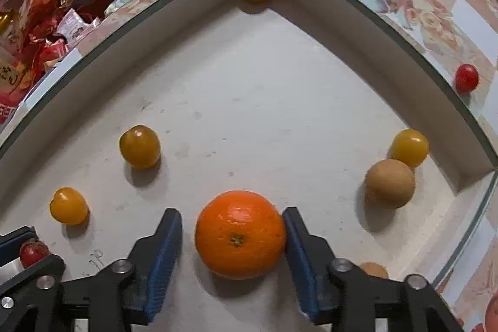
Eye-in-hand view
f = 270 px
<question>If x increases rightward in the image, is the image x of the orange seen at (240,234) minus the image x of the brown round fruit seen at (390,183) positive or negative?</question>
<answer>Negative</answer>
<question>If the brown round fruit seen at (390,183) were pushed sideways until it fit snugly against the orange seen at (240,234), which way would it travel in the photo, right or left?</question>
<answer>Left</answer>
<question>Reading the photo row by row from the top, which of the orange seen at (240,234) or the brown round fruit seen at (390,183) would you reach first?</question>
<answer>The brown round fruit</answer>
<question>A scan reads the image's pixels row by row starting from the bottom. Which does it reach first, the brown round fruit seen at (390,183) or the orange seen at (240,234)?</question>
<answer>The orange</answer>
